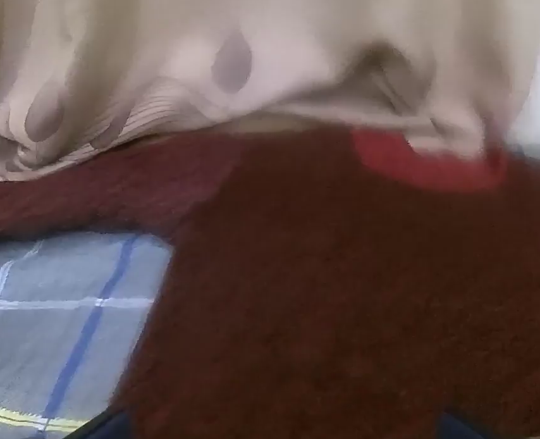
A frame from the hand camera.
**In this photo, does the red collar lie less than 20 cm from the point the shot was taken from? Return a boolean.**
False

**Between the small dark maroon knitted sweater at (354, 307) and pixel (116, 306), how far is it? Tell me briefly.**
My estimate is 16.6 cm.

